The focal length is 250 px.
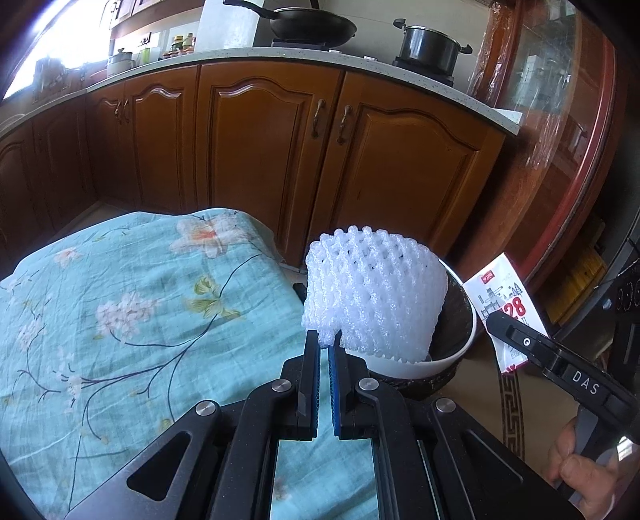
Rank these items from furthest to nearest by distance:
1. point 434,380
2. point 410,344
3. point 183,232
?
point 183,232
point 434,380
point 410,344

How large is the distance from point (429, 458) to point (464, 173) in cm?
68.6

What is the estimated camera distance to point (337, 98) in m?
0.513

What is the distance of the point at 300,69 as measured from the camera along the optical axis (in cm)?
47.2

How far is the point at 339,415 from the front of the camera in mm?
69

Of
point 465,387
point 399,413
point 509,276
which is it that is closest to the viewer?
point 399,413

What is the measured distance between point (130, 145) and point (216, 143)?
503 millimetres

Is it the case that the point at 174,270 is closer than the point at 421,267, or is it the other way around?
the point at 421,267

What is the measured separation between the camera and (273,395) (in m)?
0.073

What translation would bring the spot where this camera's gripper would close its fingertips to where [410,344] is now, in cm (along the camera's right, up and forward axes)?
(4.3, 0.0, -1.7)

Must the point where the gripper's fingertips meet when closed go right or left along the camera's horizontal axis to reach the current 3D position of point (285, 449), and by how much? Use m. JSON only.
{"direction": "left", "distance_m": 0.028}

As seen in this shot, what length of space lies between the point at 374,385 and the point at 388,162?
2.082 feet

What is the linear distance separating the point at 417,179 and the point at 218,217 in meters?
0.519

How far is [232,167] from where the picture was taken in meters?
0.707

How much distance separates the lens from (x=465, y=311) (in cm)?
27.0

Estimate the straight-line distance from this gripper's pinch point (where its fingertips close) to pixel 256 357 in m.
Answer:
0.092

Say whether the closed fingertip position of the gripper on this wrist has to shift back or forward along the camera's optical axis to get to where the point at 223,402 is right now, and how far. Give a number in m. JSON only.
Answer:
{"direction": "forward", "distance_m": 0.029}

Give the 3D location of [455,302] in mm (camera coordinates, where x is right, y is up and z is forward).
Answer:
(174, -38, 295)

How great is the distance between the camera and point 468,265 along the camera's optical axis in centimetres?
70.1

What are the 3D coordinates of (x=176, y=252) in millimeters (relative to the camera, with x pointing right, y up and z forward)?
(-178, 26, 261)

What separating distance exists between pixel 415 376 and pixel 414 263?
140 mm

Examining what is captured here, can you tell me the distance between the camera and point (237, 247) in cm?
28.6

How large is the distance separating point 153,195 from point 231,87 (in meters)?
0.608

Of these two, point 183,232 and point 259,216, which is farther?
point 259,216

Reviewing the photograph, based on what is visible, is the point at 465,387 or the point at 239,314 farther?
the point at 465,387

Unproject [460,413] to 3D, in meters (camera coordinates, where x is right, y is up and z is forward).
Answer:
(0.042, -0.044, 0.059)

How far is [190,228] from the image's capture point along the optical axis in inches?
11.63
